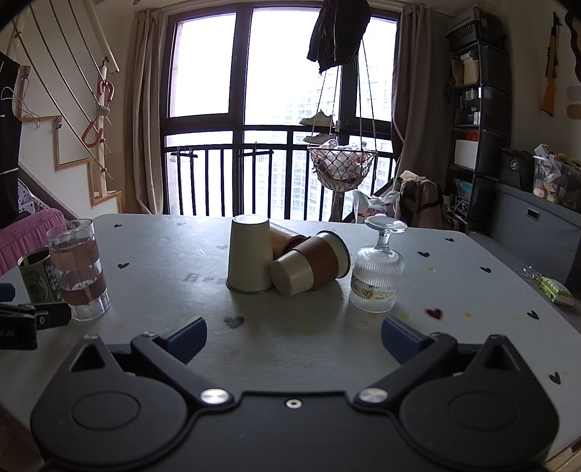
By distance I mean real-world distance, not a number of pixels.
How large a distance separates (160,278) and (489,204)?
1700mm

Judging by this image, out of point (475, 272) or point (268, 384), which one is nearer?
point (268, 384)

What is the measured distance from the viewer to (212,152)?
2.010 metres

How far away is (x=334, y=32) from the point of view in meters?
0.988

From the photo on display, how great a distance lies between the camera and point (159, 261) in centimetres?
47.0

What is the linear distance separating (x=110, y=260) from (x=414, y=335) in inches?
22.24

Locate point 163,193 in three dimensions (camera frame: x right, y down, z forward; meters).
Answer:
(-1.164, -0.510, 2.122)

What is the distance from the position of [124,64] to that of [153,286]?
7.325 feet

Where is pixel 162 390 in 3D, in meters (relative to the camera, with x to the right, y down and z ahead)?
(-0.033, 0.033, 0.053)

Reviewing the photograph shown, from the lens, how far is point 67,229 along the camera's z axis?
0.845ft

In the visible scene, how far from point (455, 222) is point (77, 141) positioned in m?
1.926

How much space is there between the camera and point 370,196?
6.276ft

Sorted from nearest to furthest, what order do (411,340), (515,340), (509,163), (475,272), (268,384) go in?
(411,340) → (268,384) → (515,340) → (475,272) → (509,163)

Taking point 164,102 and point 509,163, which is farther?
point 164,102

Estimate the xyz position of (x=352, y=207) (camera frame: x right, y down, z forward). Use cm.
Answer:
(43.7, -35.4, 211.6)

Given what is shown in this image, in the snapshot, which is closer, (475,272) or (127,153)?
(475,272)

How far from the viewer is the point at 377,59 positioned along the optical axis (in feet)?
5.269

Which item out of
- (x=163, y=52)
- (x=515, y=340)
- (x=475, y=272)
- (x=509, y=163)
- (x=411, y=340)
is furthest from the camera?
(x=163, y=52)

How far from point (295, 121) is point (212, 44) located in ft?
3.361

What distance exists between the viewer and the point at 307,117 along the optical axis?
1892 mm

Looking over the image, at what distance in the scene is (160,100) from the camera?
5.929ft

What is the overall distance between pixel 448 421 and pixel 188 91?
2459mm

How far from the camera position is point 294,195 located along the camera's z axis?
212.1 centimetres
